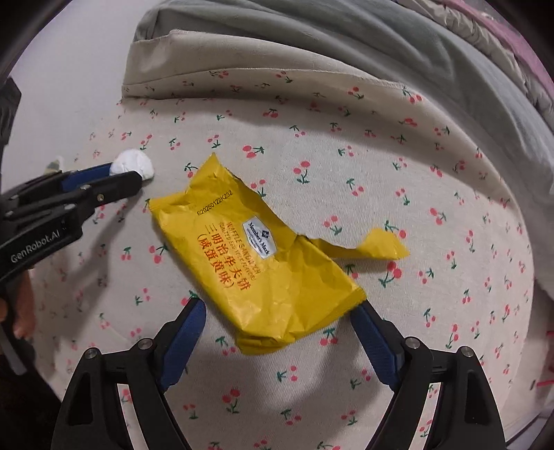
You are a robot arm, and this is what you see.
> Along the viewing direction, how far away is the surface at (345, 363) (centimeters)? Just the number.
10.7
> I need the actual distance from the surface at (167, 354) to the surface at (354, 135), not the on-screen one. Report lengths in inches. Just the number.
7.2
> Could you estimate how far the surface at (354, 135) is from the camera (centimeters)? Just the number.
14.6
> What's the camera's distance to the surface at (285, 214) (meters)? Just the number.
0.131
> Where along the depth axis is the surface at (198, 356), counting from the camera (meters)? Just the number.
0.110
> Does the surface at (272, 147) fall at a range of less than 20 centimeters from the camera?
yes
